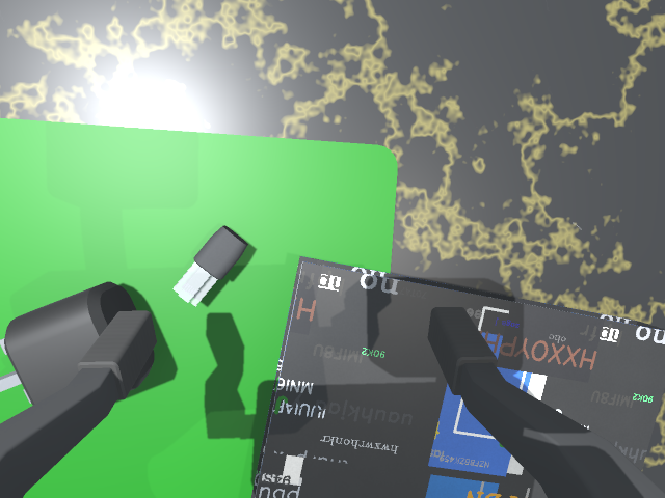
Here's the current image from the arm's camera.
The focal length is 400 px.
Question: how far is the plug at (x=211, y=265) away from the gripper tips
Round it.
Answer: approx. 0.05 metres

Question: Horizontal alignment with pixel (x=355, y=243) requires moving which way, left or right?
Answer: right

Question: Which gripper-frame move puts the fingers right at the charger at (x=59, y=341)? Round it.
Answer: left: 0.08 metres, then down: 0.01 metres, then forward: 0.01 metres

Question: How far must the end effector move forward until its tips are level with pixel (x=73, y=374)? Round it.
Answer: approx. 0.01 metres

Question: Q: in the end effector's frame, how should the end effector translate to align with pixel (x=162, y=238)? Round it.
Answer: left: 0.06 metres, then up: 0.00 metres

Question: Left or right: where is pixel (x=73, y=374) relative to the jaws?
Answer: left

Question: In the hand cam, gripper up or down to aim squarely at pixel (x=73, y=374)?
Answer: down

